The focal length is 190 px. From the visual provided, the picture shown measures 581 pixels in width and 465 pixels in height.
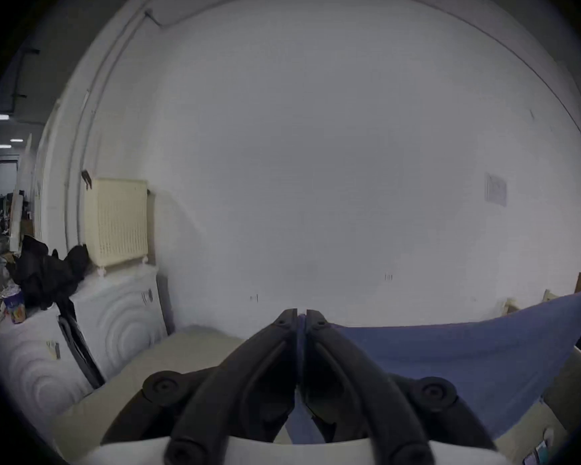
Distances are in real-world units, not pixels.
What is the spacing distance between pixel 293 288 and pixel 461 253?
35.09 inches

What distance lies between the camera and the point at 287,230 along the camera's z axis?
871 millimetres

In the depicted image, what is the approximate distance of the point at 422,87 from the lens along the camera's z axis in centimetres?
64.8

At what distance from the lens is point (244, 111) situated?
855 mm

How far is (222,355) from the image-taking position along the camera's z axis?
787mm

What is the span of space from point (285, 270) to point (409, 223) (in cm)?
62.3

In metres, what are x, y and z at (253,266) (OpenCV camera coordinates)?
(-0.186, 0.166, 0.924)

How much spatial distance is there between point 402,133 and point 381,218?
0.430 metres

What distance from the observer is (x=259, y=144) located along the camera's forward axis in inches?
33.82

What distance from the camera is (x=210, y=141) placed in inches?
35.82

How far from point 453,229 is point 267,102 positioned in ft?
3.730

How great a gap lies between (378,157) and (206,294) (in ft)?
3.786

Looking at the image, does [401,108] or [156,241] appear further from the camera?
[156,241]

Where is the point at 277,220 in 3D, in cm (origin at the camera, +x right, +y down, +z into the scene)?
(-5.8, -5.3, 87.7)

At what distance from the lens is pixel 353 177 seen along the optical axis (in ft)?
2.587

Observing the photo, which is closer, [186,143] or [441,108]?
[441,108]

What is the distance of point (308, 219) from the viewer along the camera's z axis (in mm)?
847

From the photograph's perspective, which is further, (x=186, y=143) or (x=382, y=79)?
(x=186, y=143)

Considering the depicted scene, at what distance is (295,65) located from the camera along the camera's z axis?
774mm

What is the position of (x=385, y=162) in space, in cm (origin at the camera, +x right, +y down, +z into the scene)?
(42.5, -32.0, 75.1)

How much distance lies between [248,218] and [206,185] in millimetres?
314
